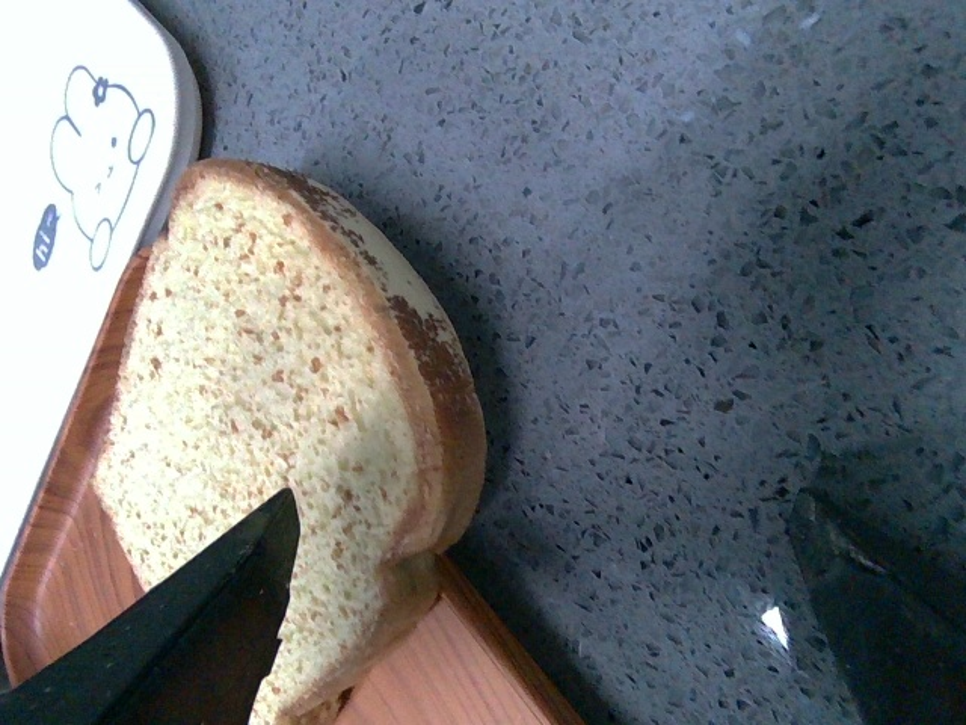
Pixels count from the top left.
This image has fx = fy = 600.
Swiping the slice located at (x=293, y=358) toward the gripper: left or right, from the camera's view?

right

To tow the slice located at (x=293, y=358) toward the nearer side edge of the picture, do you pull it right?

no

